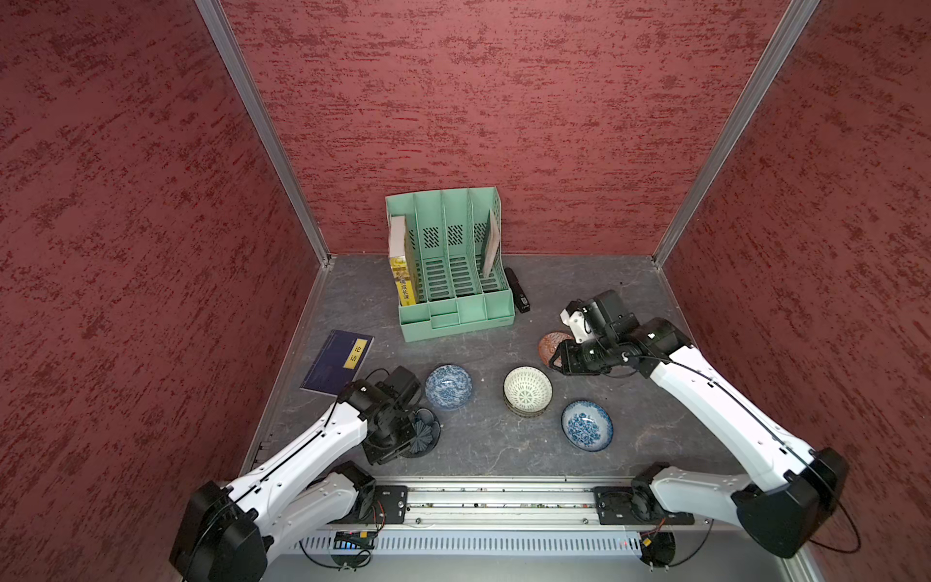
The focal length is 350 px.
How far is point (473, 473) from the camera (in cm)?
80.2
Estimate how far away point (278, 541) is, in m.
0.474
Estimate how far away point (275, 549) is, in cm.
47.2
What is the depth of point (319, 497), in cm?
57.7
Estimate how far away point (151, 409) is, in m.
0.605
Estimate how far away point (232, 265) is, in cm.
80.8
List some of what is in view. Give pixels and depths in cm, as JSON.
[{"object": "dark flower pattern bowl", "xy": [425, 423], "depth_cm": 84.4}, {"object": "green triangle pattern bowl", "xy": [527, 388], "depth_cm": 88.4}, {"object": "pink striped bowl", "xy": [537, 413], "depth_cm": 82.1}, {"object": "green plastic file organizer", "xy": [446, 230], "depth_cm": 115.4}, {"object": "thin pink booklet", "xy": [494, 233], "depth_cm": 104.0}, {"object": "dark blue notebook", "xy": [341, 360], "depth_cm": 96.9}]
